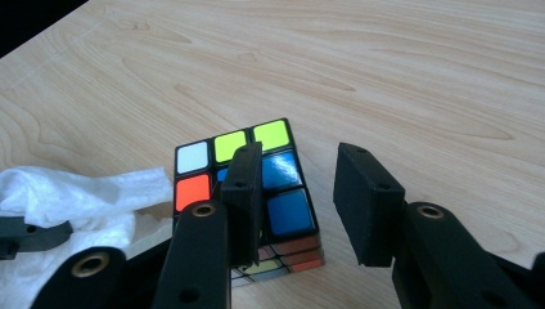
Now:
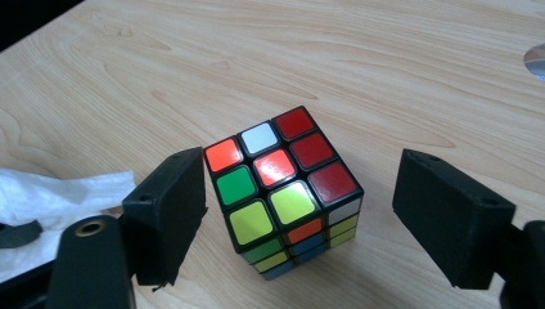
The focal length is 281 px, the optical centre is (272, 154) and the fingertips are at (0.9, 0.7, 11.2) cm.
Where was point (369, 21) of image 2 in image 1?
[401, 8]
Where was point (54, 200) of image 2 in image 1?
[87, 199]
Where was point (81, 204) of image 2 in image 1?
[116, 203]
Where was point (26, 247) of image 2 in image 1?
[55, 250]
